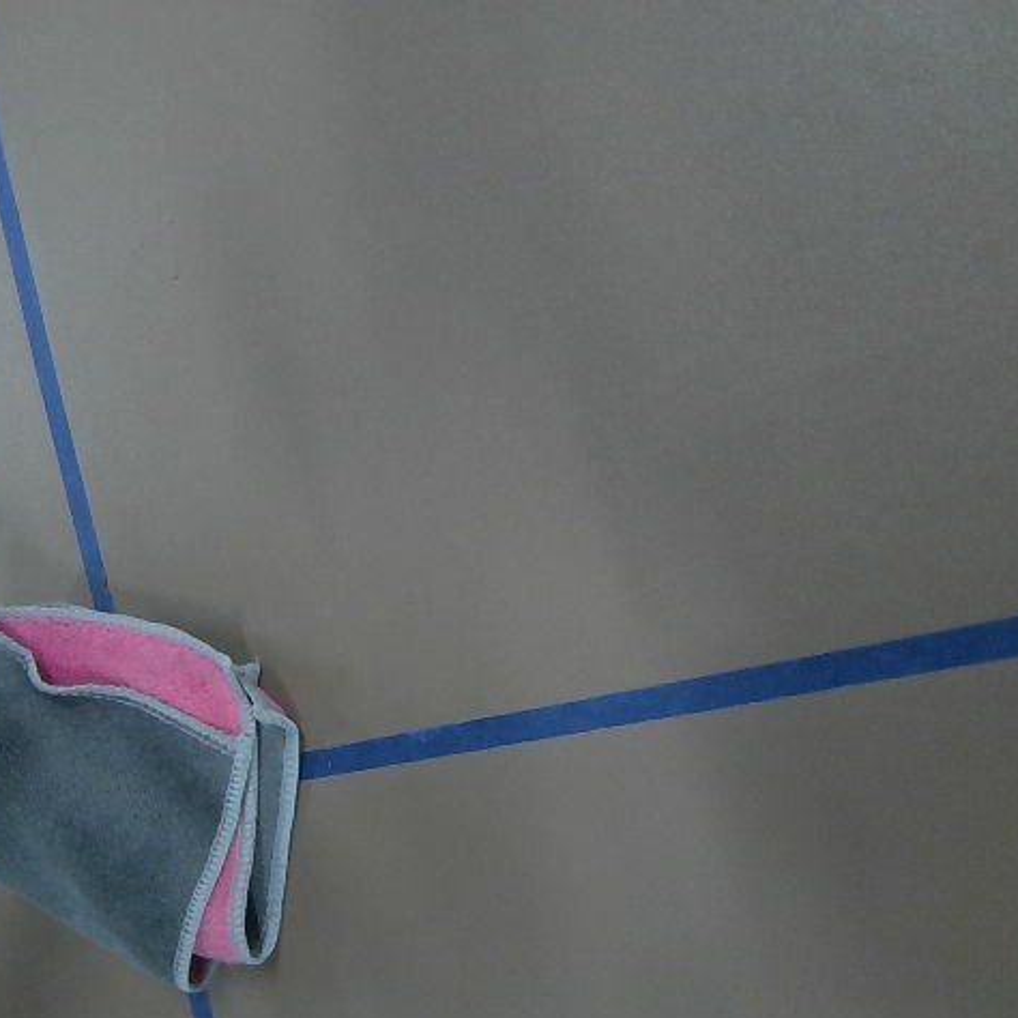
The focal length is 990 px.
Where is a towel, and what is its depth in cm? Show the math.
Pixel: (129, 789)
Edge pixels: (101, 945), (141, 621)
Apparent size = √((141 - 101)² + (945 - 621)²) = 326 px
True size ≈ 12.9 cm
Distance = focal length · true size / apparent size = 990 · 12.9 / 326 = 39.2 cm
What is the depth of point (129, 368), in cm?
38.7
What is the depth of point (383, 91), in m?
0.33
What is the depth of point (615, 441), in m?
0.30
